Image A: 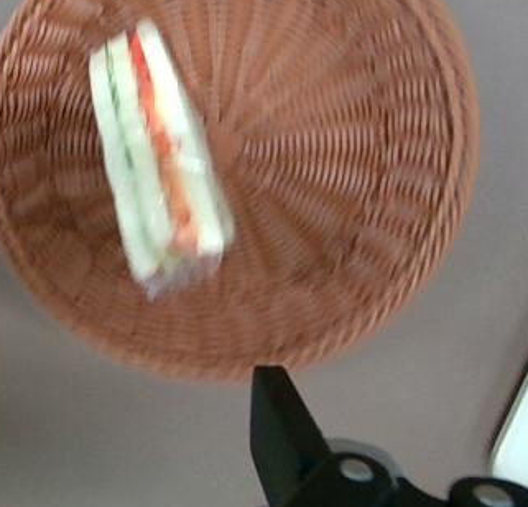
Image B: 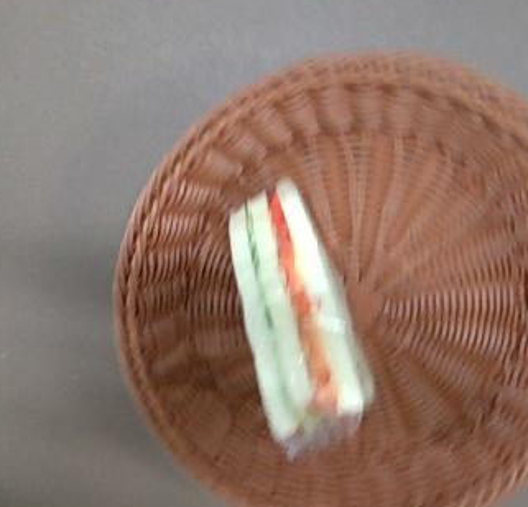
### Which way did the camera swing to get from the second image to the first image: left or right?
right

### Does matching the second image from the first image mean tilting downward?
no

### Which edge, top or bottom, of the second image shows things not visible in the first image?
top

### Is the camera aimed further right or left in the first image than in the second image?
right

